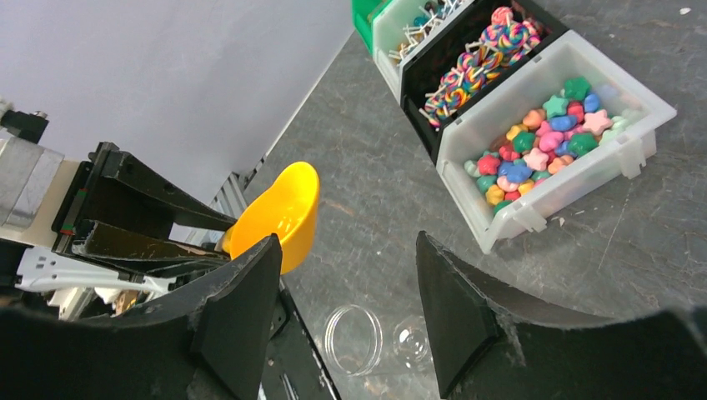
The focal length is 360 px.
Prompt: For my depth test, please say which of the spot at pixel 408,357 and the spot at pixel 294,82 is the farther object.
Response: spot at pixel 294,82

Prompt: For my depth test, please say which of the spot at pixel 234,112 and the spot at pixel 149,207 is the farther object.
Response: spot at pixel 234,112

Prompt: For my depth test, please say which of the spot at pixel 240,80 and the spot at pixel 378,273 is the farther object.
Response: spot at pixel 240,80

Prompt: Please estimate how far the spot at pixel 408,357 lies from the spot at pixel 234,112. In centimetres, please.
Response: 58.4

Prompt: what depth is the spot at pixel 408,152 at
In centimetres, please.
Response: 50.2

Prompt: How far is the spot at pixel 294,82 away from the spot at pixel 378,273 in centimetres?
Response: 48.6

